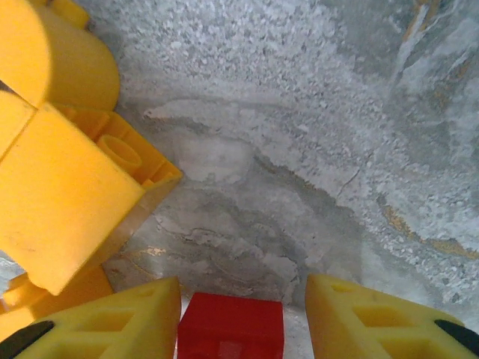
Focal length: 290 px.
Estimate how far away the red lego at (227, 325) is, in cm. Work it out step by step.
Real span ≈ 3.2 cm
Endpoints: (178, 325), (283, 325)
Span in pixels = 283 - 178 = 105 px
Depth = focal length * real span / span in pixels = 290 * 3.2 / 105 = 8.8 cm
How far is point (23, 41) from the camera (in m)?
0.07
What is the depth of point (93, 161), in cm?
6.8
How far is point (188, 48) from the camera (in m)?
0.09
